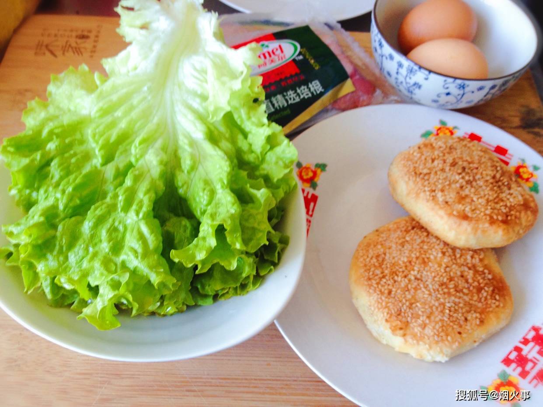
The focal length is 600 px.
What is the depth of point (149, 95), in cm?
33.0
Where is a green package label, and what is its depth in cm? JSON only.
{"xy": [298, 75], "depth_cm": 46.0}
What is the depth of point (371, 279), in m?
0.37
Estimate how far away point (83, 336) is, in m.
0.30
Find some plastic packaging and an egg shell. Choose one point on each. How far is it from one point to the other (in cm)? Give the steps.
Plastic packaging: pixel (308, 67), depth ≈ 46.4 cm
Egg shell: pixel (451, 58), depth ≈ 41.5 cm
Difference in the image plane ≈ 9.6 cm
Depth difference = 46.4 - 41.5 = 4.9 cm
Straight-line distance = √(difference in the image plane² + depth difference²) = √(9.6² + 4.9²) = 10.8 cm
